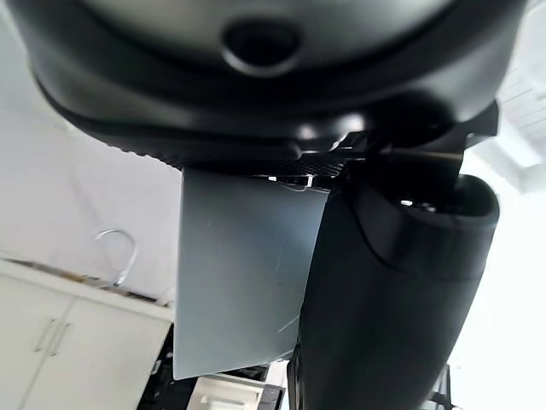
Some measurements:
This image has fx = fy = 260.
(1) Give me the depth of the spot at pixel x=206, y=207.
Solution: 8.5 centimeters
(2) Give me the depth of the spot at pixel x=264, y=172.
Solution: 8.5 centimeters
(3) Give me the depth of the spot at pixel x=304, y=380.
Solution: 8.1 centimeters
